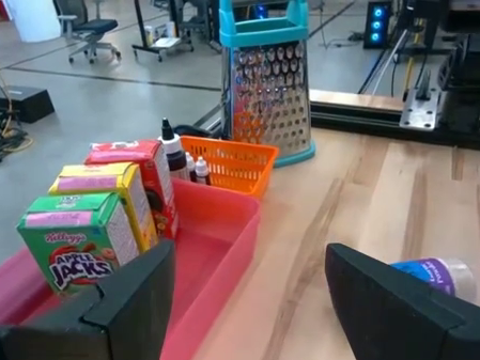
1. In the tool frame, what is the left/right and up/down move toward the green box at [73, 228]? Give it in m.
0.123 left, 0.058 down
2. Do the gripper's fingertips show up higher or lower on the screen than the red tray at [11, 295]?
Higher.
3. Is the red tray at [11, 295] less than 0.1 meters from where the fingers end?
No.
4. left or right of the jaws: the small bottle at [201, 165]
left
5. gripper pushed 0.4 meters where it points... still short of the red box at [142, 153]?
No.
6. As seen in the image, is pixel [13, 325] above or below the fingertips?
Below.
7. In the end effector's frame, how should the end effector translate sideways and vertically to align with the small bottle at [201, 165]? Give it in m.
0.037 left, 0.066 down
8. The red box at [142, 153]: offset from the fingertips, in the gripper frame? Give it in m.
0.087 left, 0.022 down, 0.236 forward
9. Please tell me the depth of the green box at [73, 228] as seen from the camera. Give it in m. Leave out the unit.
0.264
